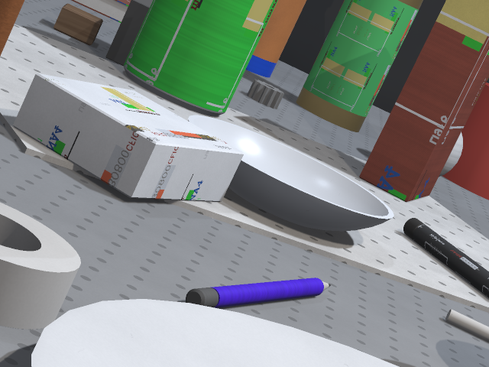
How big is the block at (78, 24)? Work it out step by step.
Actual span ≈ 2.9 cm
Edges: (59, 15), (97, 33)
Span in pixels = √((97 − 59)² + (33 − 15)²) = 42 px
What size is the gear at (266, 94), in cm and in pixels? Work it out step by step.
Actual span ≈ 2.5 cm
Edges: (251, 87), (280, 101)
Span in pixels = √((280 − 251)² + (101 − 87)²) = 32 px
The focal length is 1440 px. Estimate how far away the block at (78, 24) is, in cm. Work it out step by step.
Distance = focal length × actual span / span in pixels = 1440 × 2.9 / 42 = 99.4 cm
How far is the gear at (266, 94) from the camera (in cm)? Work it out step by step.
Distance = focal length × actual span / span in pixels = 1440 × 2.5 / 32 = 112.5 cm
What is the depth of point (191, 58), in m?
0.916
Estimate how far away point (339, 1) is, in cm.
153.5
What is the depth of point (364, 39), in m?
1.217
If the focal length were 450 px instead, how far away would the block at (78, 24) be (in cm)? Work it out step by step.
Distance = focal length × actual span / span in pixels = 450 × 2.9 / 42 = 31.1 cm
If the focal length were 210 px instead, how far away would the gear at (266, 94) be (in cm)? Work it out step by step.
Distance = focal length × actual span / span in pixels = 210 × 2.5 / 32 = 16.4 cm
